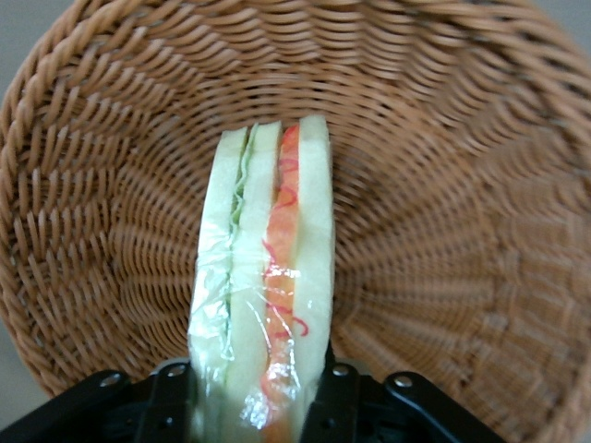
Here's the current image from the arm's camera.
(1) What's the camera depth reading for the surface at (x=282, y=218)?
Solution: 12.0 cm
(2) Give me the depth of the surface at (x=217, y=341).
Solution: 11.1 cm
(3) What's the camera's distance to the surface at (x=386, y=385)?
Solution: 10.8 cm
(4) Estimate the real-world distance between the surface at (x=219, y=428) and the surface at (x=282, y=218).
Solution: 6.7 cm
(5) How far away does the surface at (x=406, y=18) sit from the point where this was shot?
Solution: 12.8 cm
(6) How far into the scene is the surface at (x=219, y=428), counting from the camera?
Solution: 10.7 cm
(7) distance from camera to the surface at (x=32, y=91)?
Solution: 14.4 cm
(8) The surface at (x=292, y=186) is how far from the camera?
Solution: 12.4 cm
